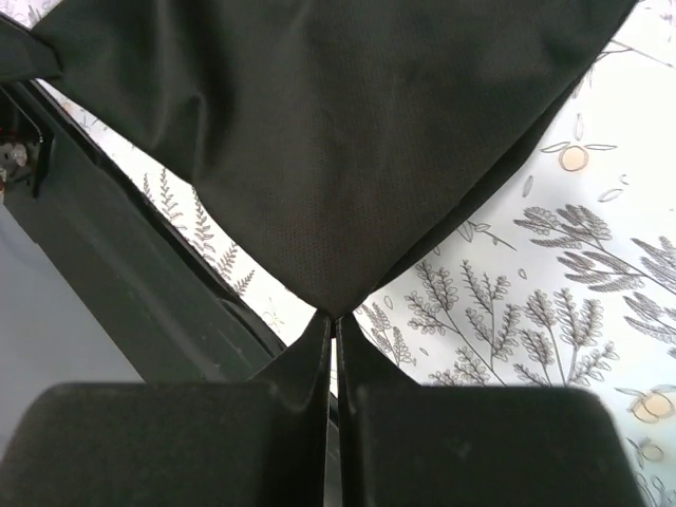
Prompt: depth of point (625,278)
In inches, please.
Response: 6.0

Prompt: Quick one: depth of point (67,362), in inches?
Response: 15.9

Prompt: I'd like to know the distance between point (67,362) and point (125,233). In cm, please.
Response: 18.6

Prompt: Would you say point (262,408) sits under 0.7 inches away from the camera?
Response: no

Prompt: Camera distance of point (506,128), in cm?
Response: 15.3

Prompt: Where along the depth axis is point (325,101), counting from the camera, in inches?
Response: 6.8

